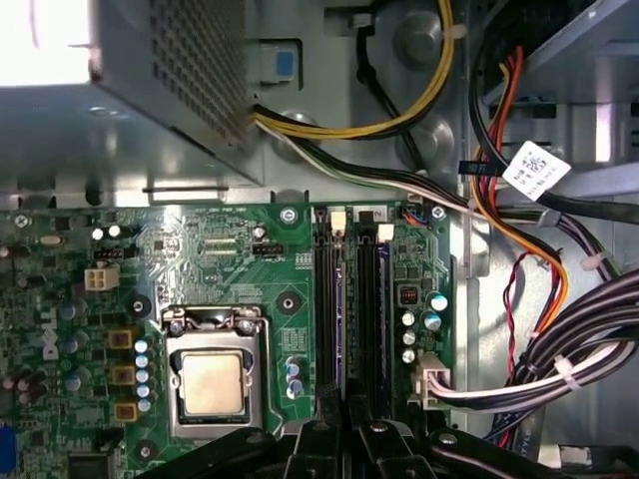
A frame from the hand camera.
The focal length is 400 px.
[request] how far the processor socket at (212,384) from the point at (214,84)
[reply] Just about 14.0 centimetres.
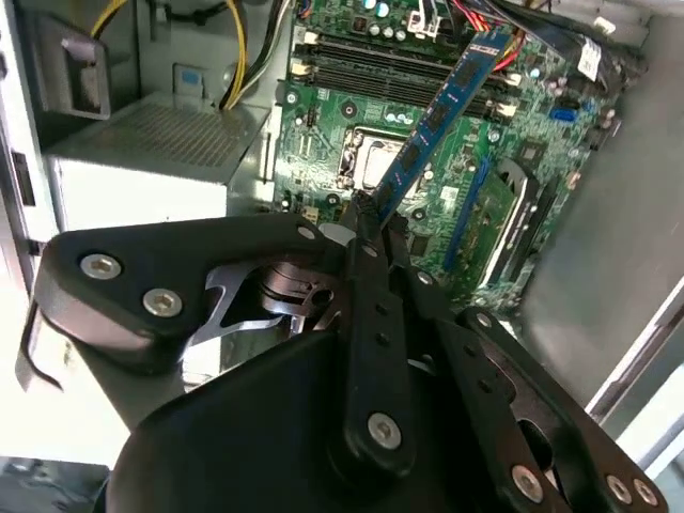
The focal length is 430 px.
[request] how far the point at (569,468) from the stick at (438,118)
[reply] Just about 11.6 centimetres.
